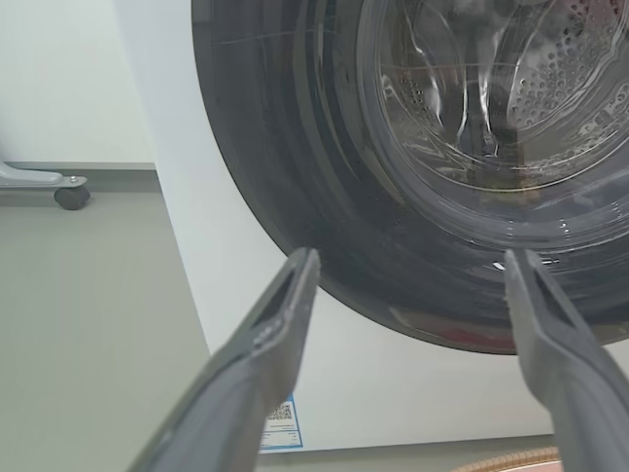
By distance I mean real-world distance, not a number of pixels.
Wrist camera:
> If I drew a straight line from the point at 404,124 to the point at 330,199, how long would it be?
0.081 m
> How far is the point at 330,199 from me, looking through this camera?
0.354 m
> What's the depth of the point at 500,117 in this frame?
0.370 m
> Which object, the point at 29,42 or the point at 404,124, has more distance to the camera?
The point at 29,42
